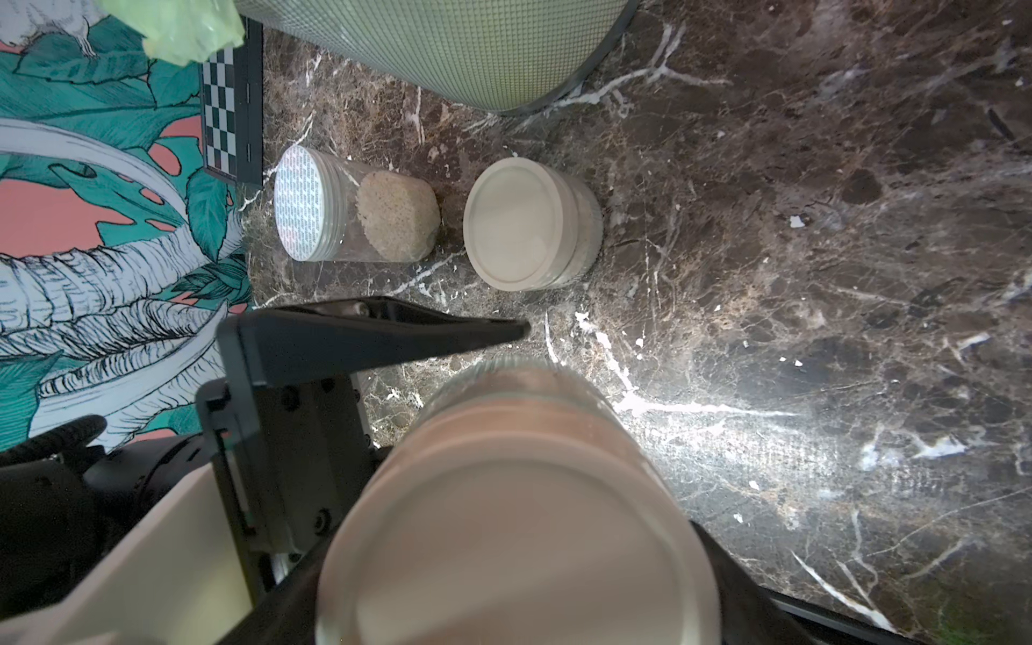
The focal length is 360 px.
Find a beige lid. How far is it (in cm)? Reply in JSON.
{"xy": [521, 538], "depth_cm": 6.6}
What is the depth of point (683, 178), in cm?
24.2
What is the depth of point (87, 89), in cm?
52.5
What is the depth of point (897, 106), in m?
0.18
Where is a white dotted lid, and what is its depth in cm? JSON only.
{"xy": [299, 200], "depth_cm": 28.8}
